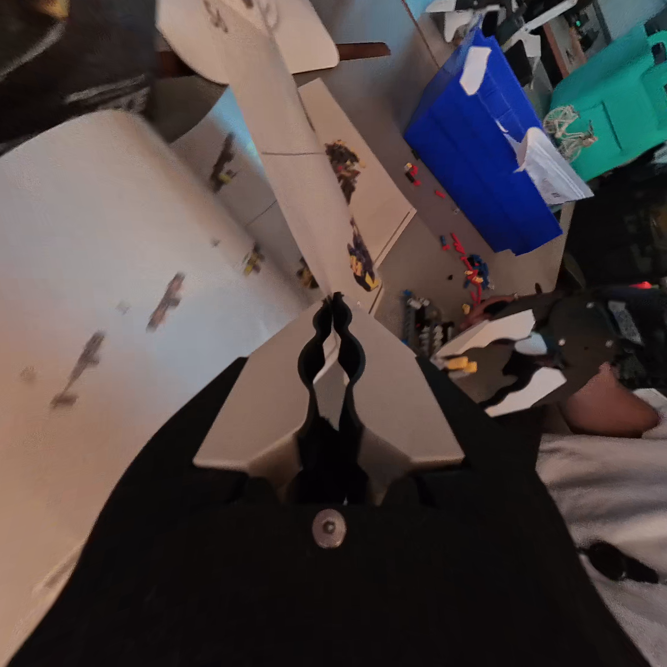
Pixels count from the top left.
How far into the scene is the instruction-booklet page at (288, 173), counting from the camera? I'd say 14.1 centimetres.
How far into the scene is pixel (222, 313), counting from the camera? I'd say 17.3 centimetres.
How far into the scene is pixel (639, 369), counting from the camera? I'd say 24.2 centimetres.
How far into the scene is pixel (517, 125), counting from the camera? I'd say 50.0 centimetres.
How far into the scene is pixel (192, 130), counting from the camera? I'd say 22.3 centimetres.
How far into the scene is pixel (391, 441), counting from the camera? I'd say 6.9 centimetres.
